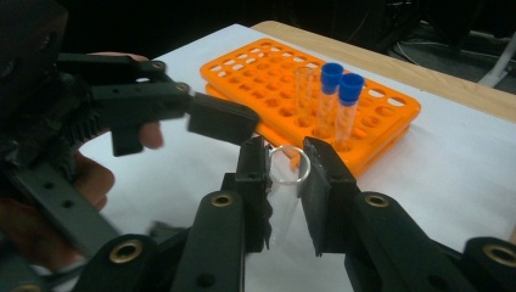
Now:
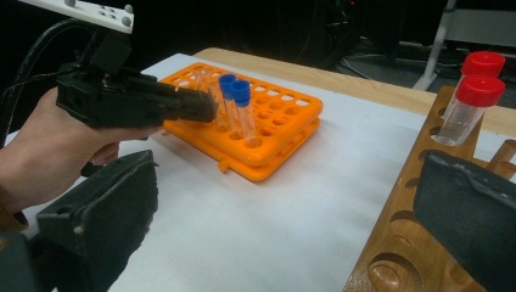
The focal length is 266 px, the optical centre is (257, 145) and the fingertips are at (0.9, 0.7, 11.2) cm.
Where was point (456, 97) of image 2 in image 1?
out of view
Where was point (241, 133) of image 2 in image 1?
[327, 131]
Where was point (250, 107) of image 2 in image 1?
[354, 107]
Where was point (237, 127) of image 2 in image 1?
[322, 122]
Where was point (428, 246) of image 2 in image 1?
out of view
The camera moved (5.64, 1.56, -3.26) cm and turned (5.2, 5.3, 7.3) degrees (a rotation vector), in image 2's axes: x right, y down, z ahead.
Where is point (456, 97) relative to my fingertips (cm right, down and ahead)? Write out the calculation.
In image 1: out of view, so can't triangulate
Depth by eye ≈ 16.6 cm
Right of the camera ≈ 12.6 cm
Down from the camera ≈ -3.0 cm
Offset = (right, down, depth) - fingertips = (12.6, -3.0, 16.6) - (0.9, 0.7, 11.2) = (11.7, -3.7, 5.4) cm
Would the fingertips close on that exact spot? no
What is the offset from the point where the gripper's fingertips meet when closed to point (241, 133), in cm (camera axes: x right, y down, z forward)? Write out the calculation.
In image 1: (327, 131)
Lens distortion: small
With the camera's turn undone = (327, 131) rotated by (-5.2, -5.3, -7.3) degrees = (300, 148)
Parallax in x = 300 - 241 = 59 px
Pixels from centre = 300 - 257 = 43 px
Depth = (focal length * move right - pixels from centre * move ahead) / parallax = (266 * 5.64 - 43 * (-3.26)) / 59 = (1500.24 - (-140.18)) / 59 = 1640.42 / 59 = 27.8 cm
Right of the camera = (x - centre x) * depth / focal length = (241 - 257) * 27.8 / 266 = -1.7 cm
Down from the camera = (y - centre y) * depth / focal length = (133 - 145) * 27.8 / 266 = -1.3 cm
Offset = (right, down, depth) - fingertips = (-1.7, -1.3, 27.8) - (0.9, 0.7, 11.2) = (-2.6, -2.0, 16.6) cm
Would the fingertips close on that exact spot? no
